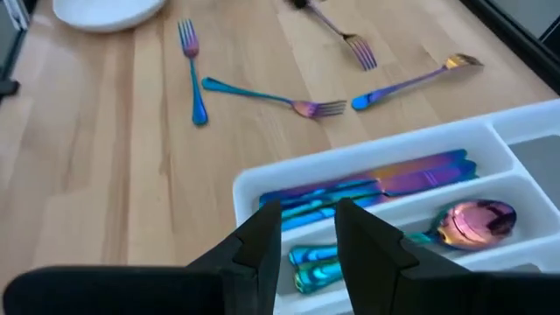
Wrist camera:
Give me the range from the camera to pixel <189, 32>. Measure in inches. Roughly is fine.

18 in

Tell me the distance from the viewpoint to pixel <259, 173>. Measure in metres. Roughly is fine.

0.27 m

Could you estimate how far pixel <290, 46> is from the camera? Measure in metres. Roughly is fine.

0.43 m

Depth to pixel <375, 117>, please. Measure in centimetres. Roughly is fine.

35 cm

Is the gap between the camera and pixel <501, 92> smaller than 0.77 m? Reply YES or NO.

YES

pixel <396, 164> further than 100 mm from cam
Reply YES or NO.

YES

